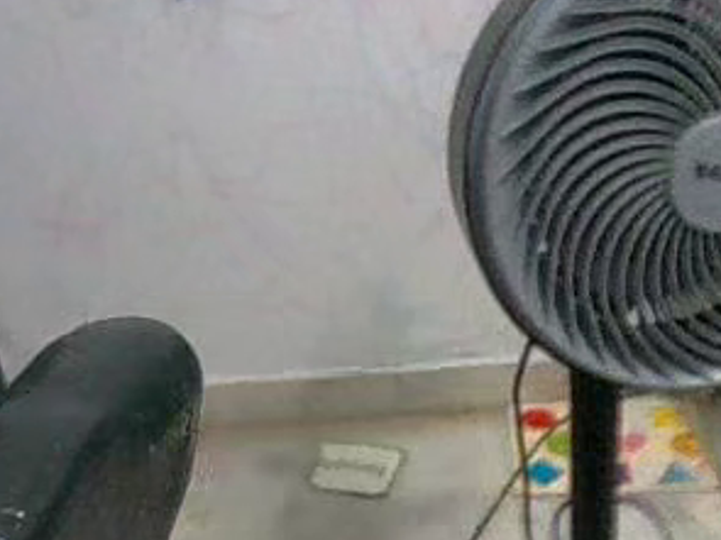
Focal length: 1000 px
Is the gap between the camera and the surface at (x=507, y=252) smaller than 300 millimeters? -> nope
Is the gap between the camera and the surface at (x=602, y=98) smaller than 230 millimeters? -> nope
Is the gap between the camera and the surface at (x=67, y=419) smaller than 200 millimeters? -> yep
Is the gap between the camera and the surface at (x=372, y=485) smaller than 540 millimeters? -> nope
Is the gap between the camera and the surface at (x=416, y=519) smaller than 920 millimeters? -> nope
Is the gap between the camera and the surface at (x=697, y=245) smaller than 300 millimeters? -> nope
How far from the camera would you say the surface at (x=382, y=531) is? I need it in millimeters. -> roughly 1219 millimeters
